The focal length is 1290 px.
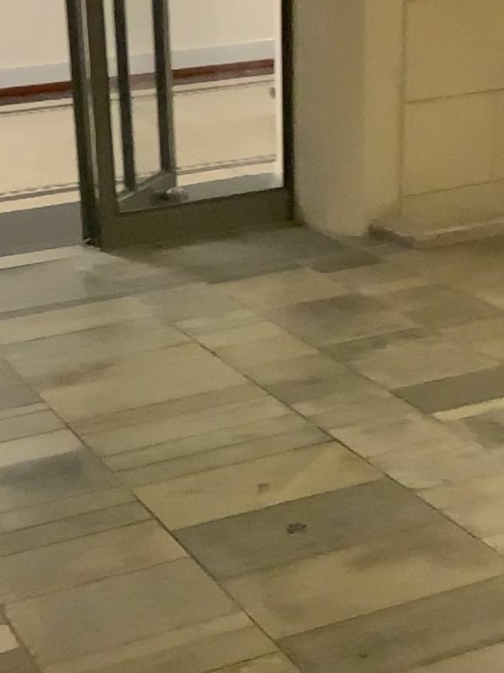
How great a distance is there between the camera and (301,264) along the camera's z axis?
4.95 metres

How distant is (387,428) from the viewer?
11.5 feet

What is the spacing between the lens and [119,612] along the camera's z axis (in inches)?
105

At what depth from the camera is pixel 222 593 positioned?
275 centimetres

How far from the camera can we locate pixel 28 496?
3.17 meters

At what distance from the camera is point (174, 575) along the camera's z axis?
9.25 feet

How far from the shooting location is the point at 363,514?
3073 millimetres

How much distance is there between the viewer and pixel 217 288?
4.70 meters
